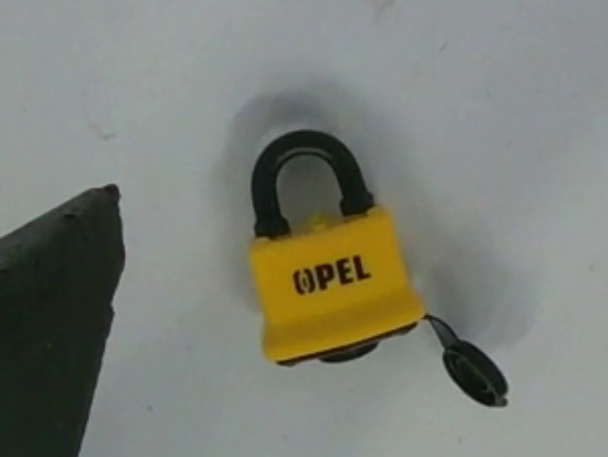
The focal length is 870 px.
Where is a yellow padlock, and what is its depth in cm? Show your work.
Location: (465, 373)
Edge pixels: (265, 357), (405, 261)
Apparent span = sqrt((405 - 265)^2 + (357 - 261)^2) = 170 px
Actual span: about 4.9 cm
Distance = focal length * actual span / apparent span = 870 * 4.9 / 170 = 25.1 cm
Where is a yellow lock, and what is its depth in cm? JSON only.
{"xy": [334, 282], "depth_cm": 24.9}
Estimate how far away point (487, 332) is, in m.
0.287
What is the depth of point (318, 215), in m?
0.269
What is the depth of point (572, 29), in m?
0.273
